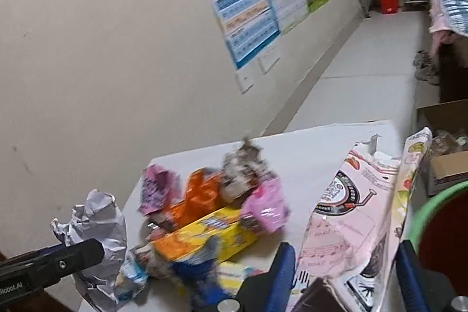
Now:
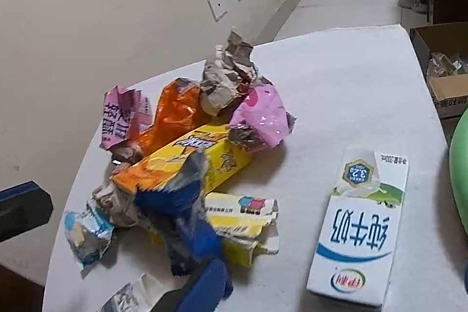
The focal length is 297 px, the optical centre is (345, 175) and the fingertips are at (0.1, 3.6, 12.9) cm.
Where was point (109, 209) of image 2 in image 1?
[146, 263]
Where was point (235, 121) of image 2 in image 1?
[244, 211]
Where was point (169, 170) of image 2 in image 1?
[195, 243]
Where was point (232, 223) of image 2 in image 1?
[237, 286]
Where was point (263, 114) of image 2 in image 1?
[266, 207]
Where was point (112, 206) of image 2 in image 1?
[148, 262]
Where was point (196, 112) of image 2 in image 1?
[216, 197]
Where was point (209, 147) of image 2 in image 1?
[225, 228]
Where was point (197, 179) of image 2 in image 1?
[212, 259]
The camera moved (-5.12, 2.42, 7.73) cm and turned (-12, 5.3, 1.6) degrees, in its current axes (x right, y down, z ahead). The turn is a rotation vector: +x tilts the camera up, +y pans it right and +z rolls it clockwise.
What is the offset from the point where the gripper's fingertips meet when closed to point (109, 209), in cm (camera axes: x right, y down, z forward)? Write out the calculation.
Match in image 1: (146, 263)
Lens distortion: too large to triangulate
Estimated depth ≈ 22.0 cm
Right of the camera ≈ -23.0 cm
Down from the camera ≈ 3.2 cm
Offset = (right, down, depth) - fingertips = (-23.0, 3.2, 22.0) - (0.1, 3.6, 12.9) = (-23.1, -0.4, 9.1) cm
Is that point where the fingertips would close? no
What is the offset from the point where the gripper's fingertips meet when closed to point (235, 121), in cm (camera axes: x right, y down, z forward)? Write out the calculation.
Match in image 1: (244, 211)
Lens distortion: too large to triangulate
Estimated depth ≈ 23.9 cm
Right of the camera ≈ -9.4 cm
Down from the camera ≈ -4.6 cm
Offset = (right, down, depth) - fingertips = (-9.4, -4.6, 23.9) - (0.1, 3.6, 12.9) = (-9.5, -8.2, 11.0) cm
Is that point where the fingertips would close? no
